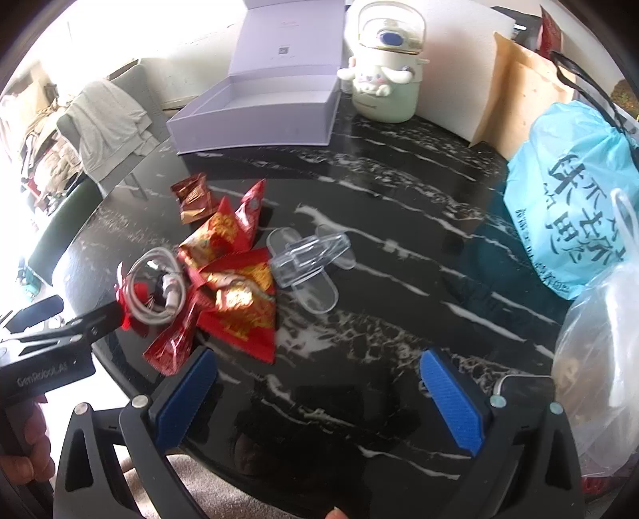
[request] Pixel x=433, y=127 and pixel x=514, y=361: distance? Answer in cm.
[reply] 34.3cm
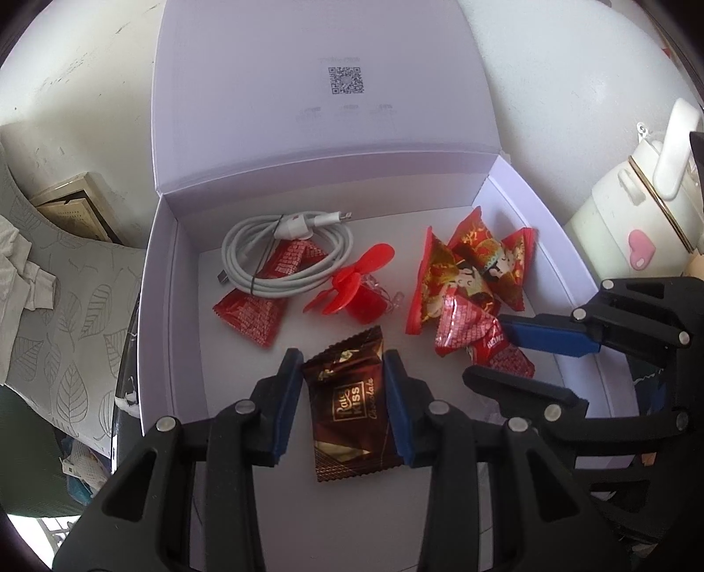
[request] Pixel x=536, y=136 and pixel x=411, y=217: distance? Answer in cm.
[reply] 13.2cm
